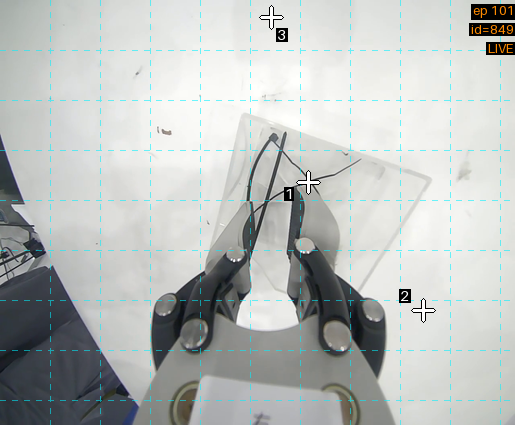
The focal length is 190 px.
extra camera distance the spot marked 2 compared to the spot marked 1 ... 2.3 cm.
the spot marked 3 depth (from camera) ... 10.7 cm.
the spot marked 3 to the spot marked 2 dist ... 24.5 cm.
